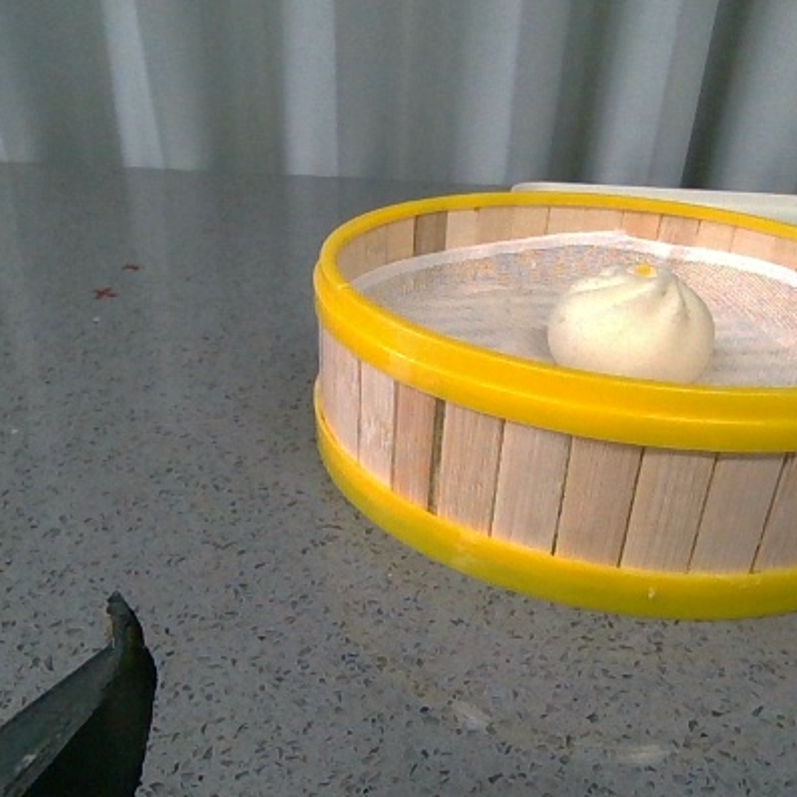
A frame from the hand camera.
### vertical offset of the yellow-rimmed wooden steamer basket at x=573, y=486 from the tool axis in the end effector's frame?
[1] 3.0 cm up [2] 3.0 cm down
[2]

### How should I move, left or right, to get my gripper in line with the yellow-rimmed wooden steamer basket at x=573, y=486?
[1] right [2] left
[1]

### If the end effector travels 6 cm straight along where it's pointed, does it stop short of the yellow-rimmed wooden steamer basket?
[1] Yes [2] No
[1]

